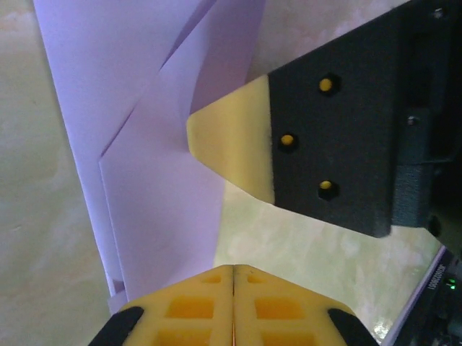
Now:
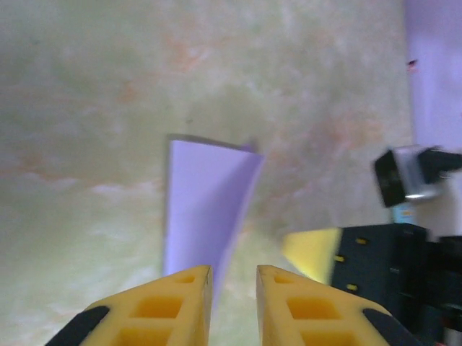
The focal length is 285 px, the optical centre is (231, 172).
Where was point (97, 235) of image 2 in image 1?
out of view
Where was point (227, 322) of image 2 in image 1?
[263, 241]
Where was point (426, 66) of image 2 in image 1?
out of view
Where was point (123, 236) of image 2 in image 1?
[12, 138]
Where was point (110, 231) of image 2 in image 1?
out of view
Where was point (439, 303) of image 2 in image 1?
moved
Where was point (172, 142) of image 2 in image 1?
out of view
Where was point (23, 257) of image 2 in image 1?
out of view
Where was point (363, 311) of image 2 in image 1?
on the gripper
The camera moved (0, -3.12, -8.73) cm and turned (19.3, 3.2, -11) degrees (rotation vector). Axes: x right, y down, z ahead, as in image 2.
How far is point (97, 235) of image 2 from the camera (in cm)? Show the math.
In image 1: out of view, so can't triangulate
Depth ≈ 14.9 cm
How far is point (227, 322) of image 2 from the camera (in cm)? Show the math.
In image 1: (263, 241)
Lens distortion: small
Without the rotation = (263, 241) rotated by (-19.3, -3.2, 11) degrees = (225, 360)
Disparity in y = 360 - 322 = 38 px
Pixels from centre = 360 - 172 = 188 px
Depth = (focal length × move down - pixels from centre × move ahead) / disparity = (285 × (-3.12) - 188 × (-8.73)) / 38 = (-889.2 - (-1641.24)) / 38 = 752.04 / 38 = 19.8 cm
